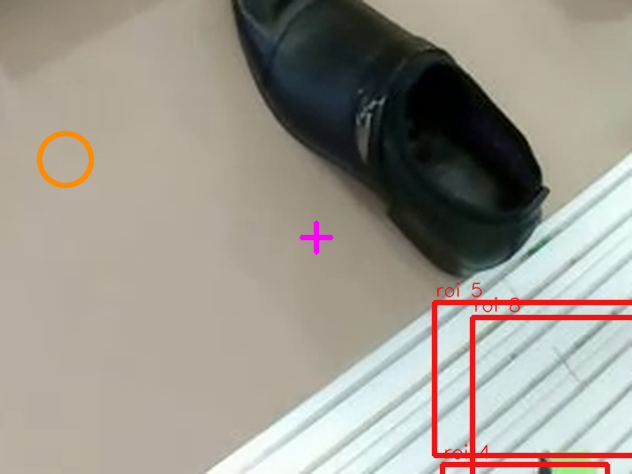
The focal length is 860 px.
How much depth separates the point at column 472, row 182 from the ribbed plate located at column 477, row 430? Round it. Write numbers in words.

Fourteen centimetres.

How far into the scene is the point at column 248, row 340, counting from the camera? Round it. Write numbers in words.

Fifty-three centimetres.

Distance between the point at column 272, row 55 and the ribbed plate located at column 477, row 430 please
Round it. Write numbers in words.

Thirty-five centimetres.

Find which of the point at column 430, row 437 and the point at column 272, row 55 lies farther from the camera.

The point at column 430, row 437.

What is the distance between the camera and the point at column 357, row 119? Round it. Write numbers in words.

Fifty-two centimetres.

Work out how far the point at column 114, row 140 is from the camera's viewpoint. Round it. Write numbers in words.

Fifty-five centimetres.

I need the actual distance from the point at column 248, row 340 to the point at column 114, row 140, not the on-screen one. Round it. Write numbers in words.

Sixteen centimetres.

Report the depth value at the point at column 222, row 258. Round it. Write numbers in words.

Fifty-four centimetres.

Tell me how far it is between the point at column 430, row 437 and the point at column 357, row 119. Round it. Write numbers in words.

Twenty-nine centimetres.

